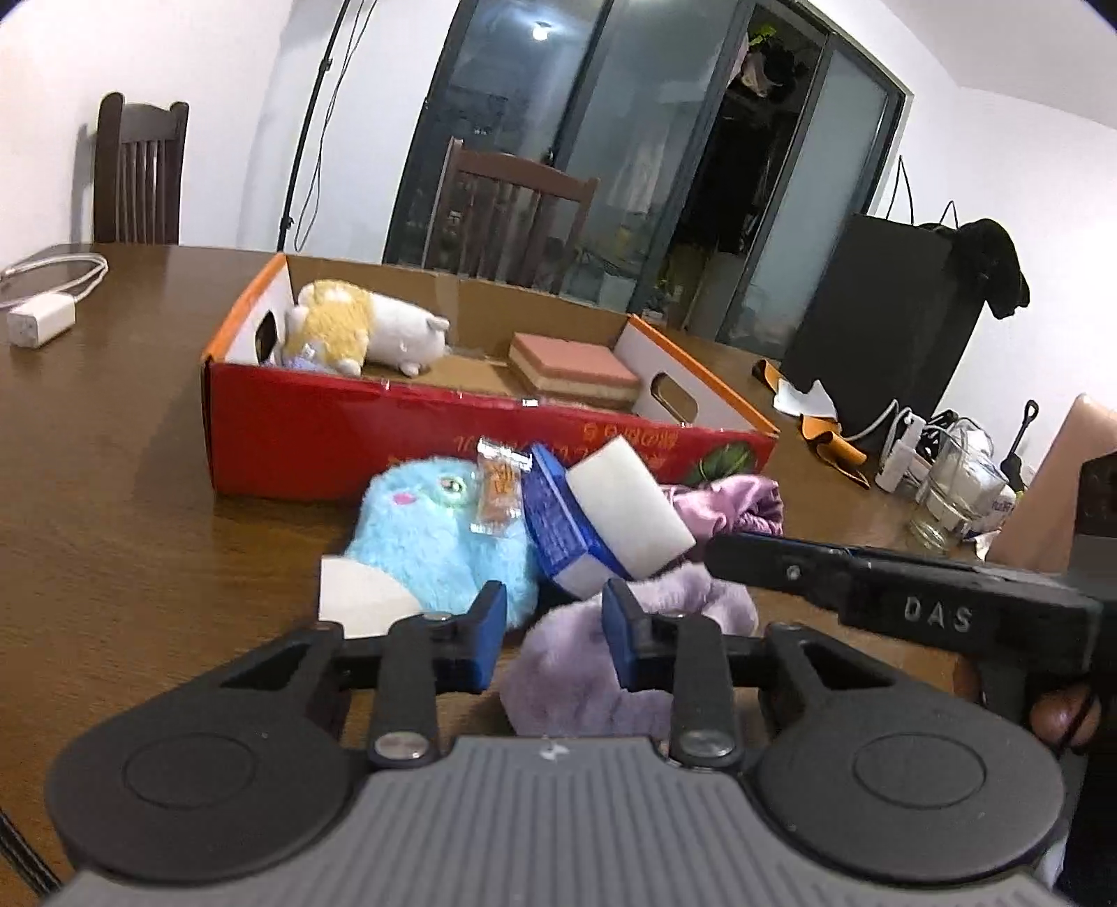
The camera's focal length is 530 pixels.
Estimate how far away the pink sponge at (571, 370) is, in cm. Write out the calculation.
Actual size ≈ 11.4 cm
Edges: (508, 360), (639, 382)
Size in the image = √((639 − 508)² + (382 − 360)²) = 133 px
Depth = focal length × actual size / size in the image = 530 × 11.4 / 133 = 45.4 cm
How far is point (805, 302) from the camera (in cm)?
260.7
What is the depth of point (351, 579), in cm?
17.1
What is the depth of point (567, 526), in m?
0.210
